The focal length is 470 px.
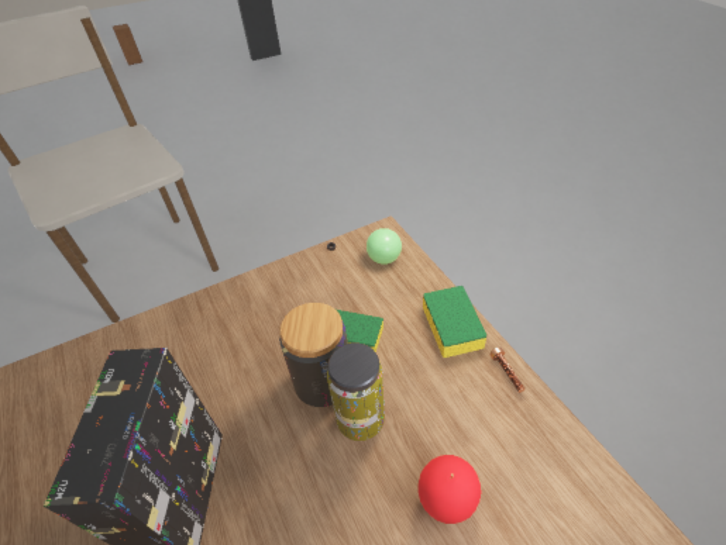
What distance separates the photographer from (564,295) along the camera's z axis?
5.480 ft

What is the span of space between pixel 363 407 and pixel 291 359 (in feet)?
0.367

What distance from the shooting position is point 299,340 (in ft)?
1.978

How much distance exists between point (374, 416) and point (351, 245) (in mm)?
400

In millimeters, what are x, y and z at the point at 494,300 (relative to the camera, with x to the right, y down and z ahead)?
(482, 103, 1673)

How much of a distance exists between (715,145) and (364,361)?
2.612m

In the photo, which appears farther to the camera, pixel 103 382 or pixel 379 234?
pixel 379 234

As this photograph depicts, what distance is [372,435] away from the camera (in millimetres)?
648

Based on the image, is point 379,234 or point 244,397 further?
point 379,234

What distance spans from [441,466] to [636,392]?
1.134 m

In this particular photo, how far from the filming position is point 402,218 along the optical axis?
2.014 m

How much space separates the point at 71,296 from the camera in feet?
5.946

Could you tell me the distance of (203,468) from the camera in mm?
603

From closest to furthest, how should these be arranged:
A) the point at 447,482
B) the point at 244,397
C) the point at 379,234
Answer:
the point at 447,482
the point at 244,397
the point at 379,234

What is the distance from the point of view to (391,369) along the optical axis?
73.0 cm

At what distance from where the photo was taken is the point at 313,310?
0.635 metres

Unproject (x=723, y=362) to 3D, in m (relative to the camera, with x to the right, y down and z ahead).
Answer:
(1.175, 0.294, 1.438)
